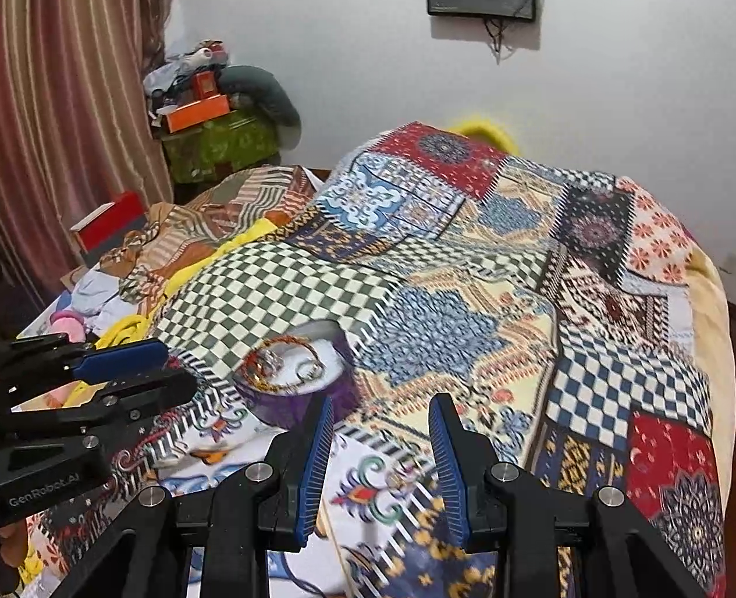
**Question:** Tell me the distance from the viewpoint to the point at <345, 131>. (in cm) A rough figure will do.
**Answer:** about 157 cm

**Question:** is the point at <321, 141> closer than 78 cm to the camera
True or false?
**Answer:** false

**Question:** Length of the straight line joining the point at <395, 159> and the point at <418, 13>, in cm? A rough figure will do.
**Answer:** about 96 cm

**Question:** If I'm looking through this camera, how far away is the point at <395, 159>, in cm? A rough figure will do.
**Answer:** about 64 cm

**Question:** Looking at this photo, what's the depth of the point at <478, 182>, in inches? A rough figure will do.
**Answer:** about 25 in

